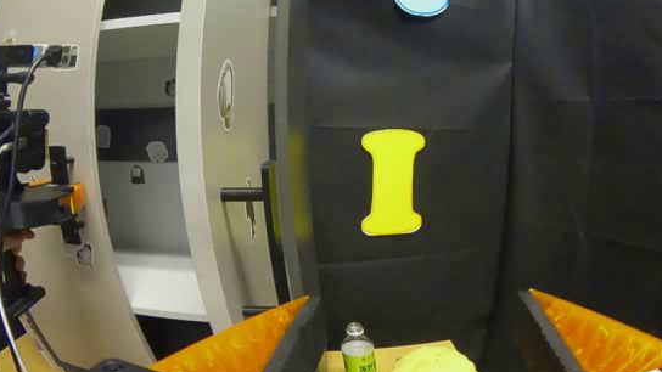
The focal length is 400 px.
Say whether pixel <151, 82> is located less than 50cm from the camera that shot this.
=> no
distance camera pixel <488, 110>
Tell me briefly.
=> Somewhere near 108.4cm.
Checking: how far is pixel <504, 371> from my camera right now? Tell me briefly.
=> I'd estimate 118.7cm.
